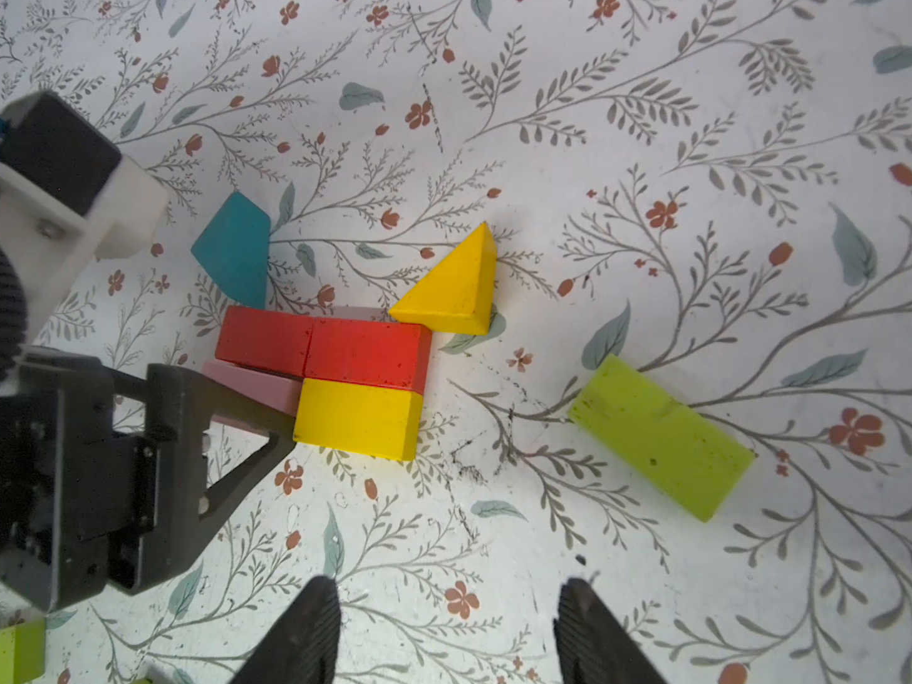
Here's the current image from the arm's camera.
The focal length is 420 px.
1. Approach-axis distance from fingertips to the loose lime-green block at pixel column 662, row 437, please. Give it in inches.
2.7 in or so.
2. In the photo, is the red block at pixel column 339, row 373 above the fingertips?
Yes.
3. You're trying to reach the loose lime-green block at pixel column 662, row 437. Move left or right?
Easy: right.
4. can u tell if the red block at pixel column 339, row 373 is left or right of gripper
left
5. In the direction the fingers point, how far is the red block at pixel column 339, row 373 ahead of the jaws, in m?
0.121 m from the fingertips.
